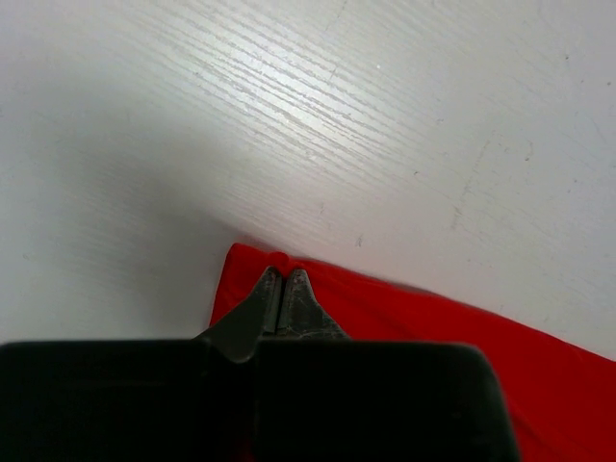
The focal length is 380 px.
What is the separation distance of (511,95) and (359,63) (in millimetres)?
97

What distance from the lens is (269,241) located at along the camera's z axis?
0.216 m

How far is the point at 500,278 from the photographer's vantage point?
0.846 feet

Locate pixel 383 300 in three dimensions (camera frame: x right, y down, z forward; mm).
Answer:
(52, 41, 237)

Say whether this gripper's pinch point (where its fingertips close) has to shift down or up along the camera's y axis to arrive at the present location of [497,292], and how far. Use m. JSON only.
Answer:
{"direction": "down", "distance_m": 0.023}

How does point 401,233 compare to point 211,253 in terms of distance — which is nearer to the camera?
point 211,253

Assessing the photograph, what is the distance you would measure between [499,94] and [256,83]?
14.1 centimetres

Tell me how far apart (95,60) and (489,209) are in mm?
234

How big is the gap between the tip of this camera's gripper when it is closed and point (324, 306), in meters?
0.088

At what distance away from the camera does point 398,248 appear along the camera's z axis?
23.5 cm

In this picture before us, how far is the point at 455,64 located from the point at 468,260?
4.76 inches

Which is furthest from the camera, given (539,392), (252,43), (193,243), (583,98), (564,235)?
(539,392)

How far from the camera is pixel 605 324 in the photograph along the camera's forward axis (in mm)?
293

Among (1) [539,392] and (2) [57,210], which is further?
(1) [539,392]

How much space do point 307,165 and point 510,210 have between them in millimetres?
139

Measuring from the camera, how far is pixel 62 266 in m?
0.196

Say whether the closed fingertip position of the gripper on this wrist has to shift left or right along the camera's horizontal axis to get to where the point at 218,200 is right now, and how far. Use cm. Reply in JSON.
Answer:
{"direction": "left", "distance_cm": 3.9}

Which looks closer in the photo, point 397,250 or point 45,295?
point 45,295

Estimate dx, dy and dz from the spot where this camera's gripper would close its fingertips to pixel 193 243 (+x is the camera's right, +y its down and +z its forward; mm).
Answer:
(-53, -12, 58)

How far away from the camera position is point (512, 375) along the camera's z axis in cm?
28.2

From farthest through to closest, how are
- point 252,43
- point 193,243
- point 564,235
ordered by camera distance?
point 564,235, point 193,243, point 252,43

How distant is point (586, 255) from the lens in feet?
0.881

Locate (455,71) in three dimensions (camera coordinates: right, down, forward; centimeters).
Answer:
(8.7, -9.1, 20.9)

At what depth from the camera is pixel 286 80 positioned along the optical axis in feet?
0.631

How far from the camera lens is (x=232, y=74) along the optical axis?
186mm

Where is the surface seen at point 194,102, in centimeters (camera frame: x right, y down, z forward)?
(-5.2, -6.5, 18.6)

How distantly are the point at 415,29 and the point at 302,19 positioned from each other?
0.061 m
